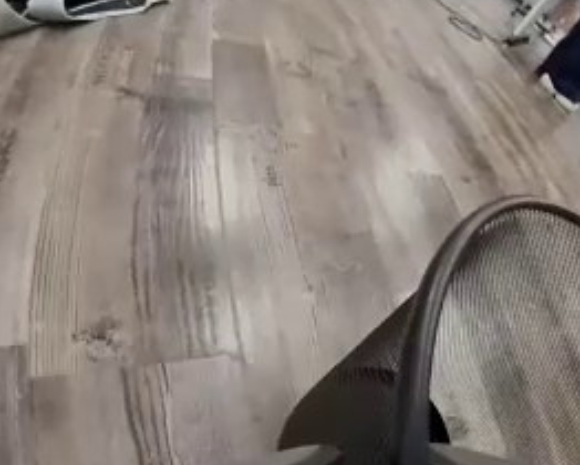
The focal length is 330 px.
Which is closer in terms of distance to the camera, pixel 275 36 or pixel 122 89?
pixel 122 89

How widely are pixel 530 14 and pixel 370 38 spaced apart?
1962 millimetres

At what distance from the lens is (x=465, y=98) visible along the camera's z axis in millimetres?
848

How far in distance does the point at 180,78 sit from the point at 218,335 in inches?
16.37

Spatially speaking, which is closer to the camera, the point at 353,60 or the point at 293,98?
the point at 293,98

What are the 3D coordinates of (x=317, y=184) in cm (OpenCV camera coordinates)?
(3.8, -6.8, 47.9)

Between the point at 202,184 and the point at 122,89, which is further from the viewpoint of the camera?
the point at 122,89

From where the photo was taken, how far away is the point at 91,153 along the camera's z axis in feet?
1.347

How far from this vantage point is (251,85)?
571 mm

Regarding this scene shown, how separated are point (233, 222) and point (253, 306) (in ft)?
0.354

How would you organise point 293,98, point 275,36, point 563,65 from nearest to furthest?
point 293,98
point 275,36
point 563,65

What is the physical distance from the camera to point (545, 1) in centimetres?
169.9

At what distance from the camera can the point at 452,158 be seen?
0.638 metres

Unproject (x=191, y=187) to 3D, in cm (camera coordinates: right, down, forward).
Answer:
(-12.1, -5.6, 42.1)

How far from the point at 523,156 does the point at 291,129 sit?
2.277 ft

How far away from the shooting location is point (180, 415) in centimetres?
27.8

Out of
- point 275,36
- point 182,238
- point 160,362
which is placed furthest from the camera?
point 275,36

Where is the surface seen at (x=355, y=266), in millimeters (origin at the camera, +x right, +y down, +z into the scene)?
(82, 43, 417)

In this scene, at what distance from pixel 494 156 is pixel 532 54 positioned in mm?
1875

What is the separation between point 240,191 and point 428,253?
28.0 centimetres

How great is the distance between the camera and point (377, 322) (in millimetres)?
379

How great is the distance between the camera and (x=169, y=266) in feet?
1.170

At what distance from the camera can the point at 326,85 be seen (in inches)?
25.16
